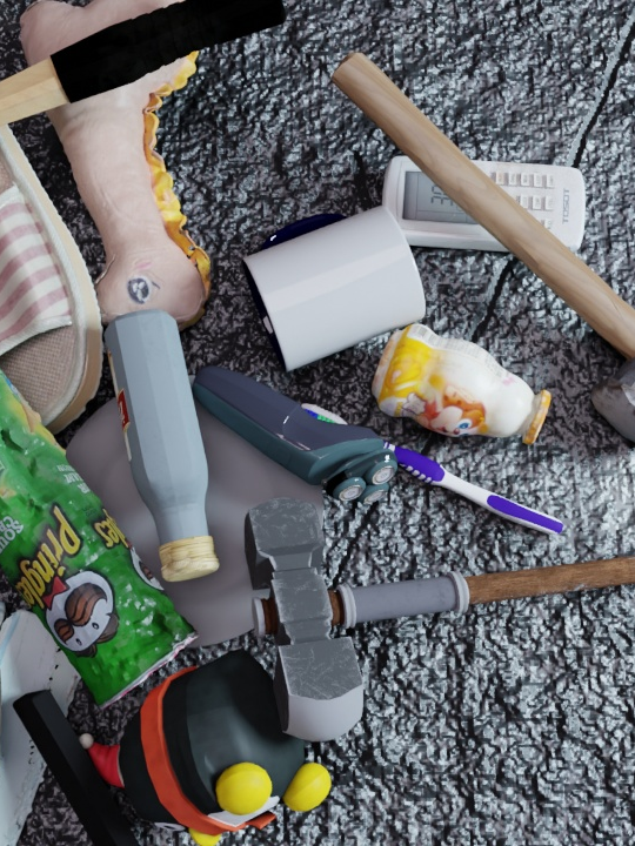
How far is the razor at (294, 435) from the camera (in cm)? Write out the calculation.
Edges: (192, 393), (392, 479)
True span across the view ≈ 13.8 cm
Apparent span = √((392 - 192)² + (479 - 393)²) = 218 px
Focal length ≈ 1080 px
Distance = focal length · true span / apparent span = 1080 · 13.8 / 218 = 68.4 cm
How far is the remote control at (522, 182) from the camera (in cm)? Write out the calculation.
Edges: (382, 201), (585, 210)
True span across the view ≈ 14.0 cm
Apparent span = √((585 - 382)² + (210 - 201)²) = 203 px
Distance = focal length · true span / apparent span = 1080 · 14.0 / 203 = 74.5 cm
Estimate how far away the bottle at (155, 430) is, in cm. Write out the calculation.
Edges: (136, 312), (192, 580)
True span across the view ≈ 16.9 cm
Apparent span = √((192 - 136)² + (580 - 312)²) = 274 px
Distance = focal length · true span / apparent span = 1080 · 16.9 / 274 = 66.6 cm
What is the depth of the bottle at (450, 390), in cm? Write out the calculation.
Edges: (379, 361), (544, 421)
True span across the view ≈ 11.2 cm
Apparent span = √((544 - 379)² + (421 - 361)²) = 176 px
Distance = focal length · true span / apparent span = 1080 · 11.2 / 176 = 68.7 cm
